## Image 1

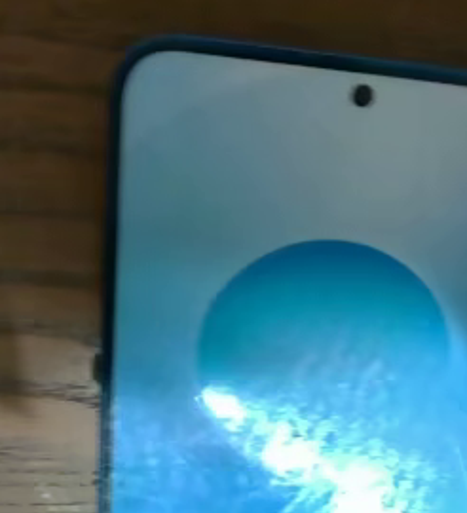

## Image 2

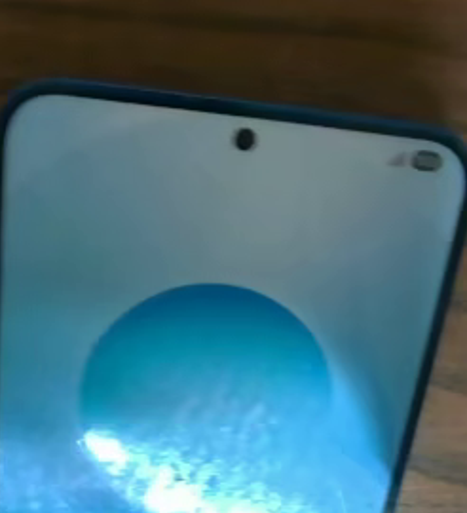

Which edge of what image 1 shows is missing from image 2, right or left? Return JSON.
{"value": "left"}
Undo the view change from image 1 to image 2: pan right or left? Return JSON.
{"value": "left"}
